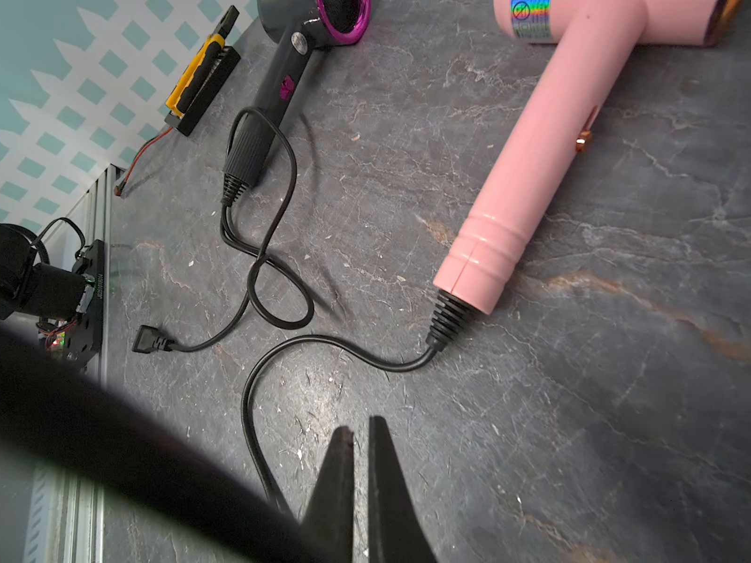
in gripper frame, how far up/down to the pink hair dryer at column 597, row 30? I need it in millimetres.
Move the gripper 119 mm up.
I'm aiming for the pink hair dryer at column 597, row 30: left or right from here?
My answer: right.
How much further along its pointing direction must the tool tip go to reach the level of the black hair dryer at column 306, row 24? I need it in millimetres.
That'd be 324 mm.
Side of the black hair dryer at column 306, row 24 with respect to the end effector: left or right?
I'd say left.
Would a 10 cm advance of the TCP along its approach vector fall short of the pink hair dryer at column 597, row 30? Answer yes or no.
yes
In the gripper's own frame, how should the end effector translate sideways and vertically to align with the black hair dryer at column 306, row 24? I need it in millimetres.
Move 51 mm left and 155 mm up.
